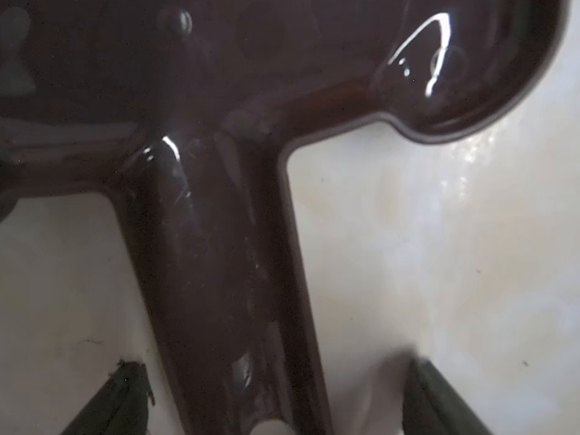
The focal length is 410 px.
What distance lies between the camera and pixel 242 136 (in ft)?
0.258

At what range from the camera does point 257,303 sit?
9.2cm

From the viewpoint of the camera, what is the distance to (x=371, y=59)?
0.241 ft

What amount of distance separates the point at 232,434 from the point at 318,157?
66mm

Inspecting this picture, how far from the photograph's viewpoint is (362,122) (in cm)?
7.7

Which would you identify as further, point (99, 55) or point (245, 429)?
point (245, 429)

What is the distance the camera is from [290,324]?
96 millimetres

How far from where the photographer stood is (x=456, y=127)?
2.99 inches

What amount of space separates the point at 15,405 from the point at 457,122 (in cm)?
12.3

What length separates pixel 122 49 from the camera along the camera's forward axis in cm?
7.2

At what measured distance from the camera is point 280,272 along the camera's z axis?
0.297ft

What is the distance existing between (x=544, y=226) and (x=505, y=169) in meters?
0.015

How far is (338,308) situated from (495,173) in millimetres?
43

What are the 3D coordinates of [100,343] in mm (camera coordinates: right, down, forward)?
(-46, 28, 102)

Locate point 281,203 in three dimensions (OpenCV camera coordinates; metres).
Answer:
(-0.002, -0.003, 0.086)

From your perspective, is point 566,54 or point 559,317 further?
point 559,317

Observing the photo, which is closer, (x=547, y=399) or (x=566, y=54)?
(x=566, y=54)

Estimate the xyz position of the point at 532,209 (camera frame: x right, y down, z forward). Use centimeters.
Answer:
(5.0, -0.2, 8.9)

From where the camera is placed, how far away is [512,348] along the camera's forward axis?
101 millimetres

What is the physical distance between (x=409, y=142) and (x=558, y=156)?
3.0cm

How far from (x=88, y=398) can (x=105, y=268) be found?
0.035 m
